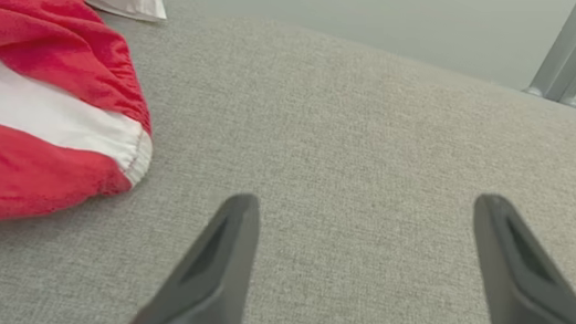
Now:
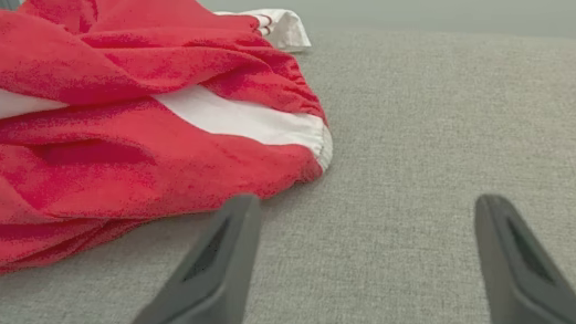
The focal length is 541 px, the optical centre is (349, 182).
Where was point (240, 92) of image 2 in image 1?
[40, 70]
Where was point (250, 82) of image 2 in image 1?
[55, 60]
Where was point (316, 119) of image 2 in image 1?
[133, 123]
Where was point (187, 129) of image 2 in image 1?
out of view
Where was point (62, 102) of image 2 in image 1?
out of view
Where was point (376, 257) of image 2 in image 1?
hidden
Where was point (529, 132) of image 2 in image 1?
[381, 174]
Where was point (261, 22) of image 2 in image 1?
out of view
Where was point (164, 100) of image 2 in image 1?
out of view
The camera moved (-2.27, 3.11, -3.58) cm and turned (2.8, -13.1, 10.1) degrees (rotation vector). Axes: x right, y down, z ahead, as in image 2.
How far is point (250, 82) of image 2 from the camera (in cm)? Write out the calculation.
In image 1: (55, 60)
Lens distortion: small
Without the rotation = (55, 60) rotated by (-2.8, 13.1, -10.1) degrees = (188, 135)
Disparity in x = 188 − 250 = -62 px
Pixels from centre = 188 − 349 = -161 px
Depth = (focal length × move right − pixels from centre × move ahead) ÷ disparity = (541 × (-2.27) − (-161) × (-3.58)) ÷ (-62) = (-1228.07 − 576.38) ÷ (-62) = -1804.45 ÷ (-62) = 29.1 cm
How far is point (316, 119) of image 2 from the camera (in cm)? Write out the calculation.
In image 1: (133, 123)
Lens distortion: small
Without the rotation = (133, 123) rotated by (-2.8, 13.1, -10.1) degrees = (262, 178)
Disparity in y = 178 − 119 = 59 px
Pixels from centre = 178 − 182 = -4 px
Depth = (focal length × move down − pixels from centre × move ahead) ÷ disparity = (541 × 3.11 − (-4) × (-3.58)) ÷ 59 = (1682.51 − 14.32) ÷ 59 = 1668.19 ÷ 59 = 28.3 cm
